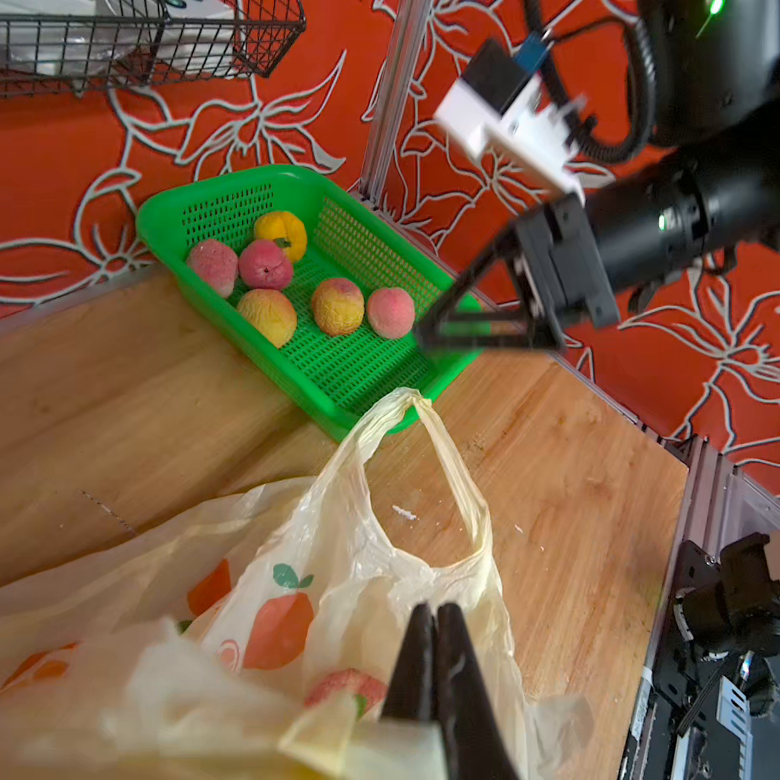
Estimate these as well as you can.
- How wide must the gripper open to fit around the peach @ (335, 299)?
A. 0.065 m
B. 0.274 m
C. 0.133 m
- A. 0.065 m
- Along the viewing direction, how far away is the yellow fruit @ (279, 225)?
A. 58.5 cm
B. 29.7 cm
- A. 58.5 cm
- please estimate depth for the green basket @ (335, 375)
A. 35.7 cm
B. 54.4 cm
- B. 54.4 cm
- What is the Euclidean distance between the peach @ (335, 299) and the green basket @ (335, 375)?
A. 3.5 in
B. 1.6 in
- A. 3.5 in
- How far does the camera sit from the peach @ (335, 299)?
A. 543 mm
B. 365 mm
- A. 543 mm
